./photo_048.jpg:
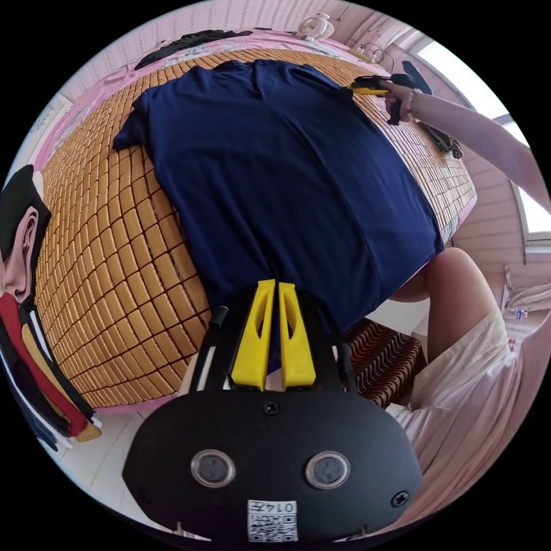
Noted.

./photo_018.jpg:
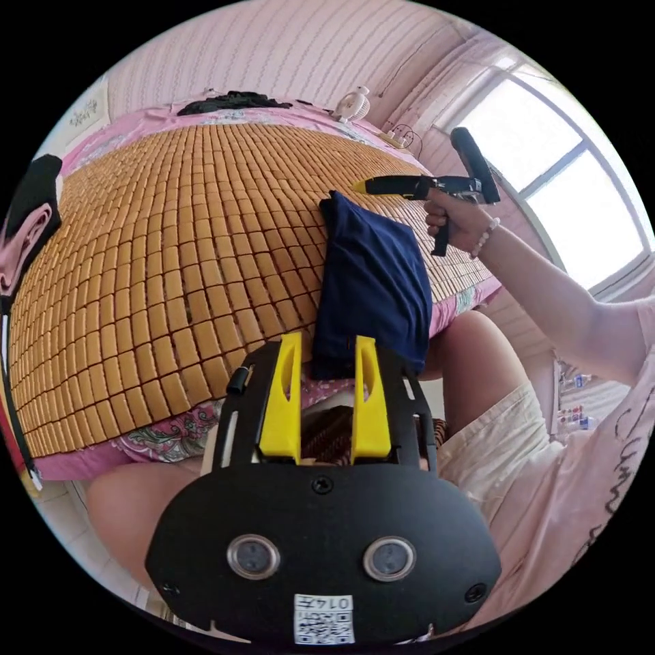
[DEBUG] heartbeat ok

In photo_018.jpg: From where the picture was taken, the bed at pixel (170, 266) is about 21.4 cm away.
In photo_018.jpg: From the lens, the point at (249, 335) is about 23.6 cm away.
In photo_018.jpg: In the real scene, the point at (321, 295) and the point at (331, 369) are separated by 11.2 cm, point to point.
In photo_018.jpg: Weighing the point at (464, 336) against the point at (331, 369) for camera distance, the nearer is the point at (331, 369).
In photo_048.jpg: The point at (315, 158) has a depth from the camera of 21.6 cm.
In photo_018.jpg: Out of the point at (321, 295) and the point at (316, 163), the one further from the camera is the point at (316, 163).
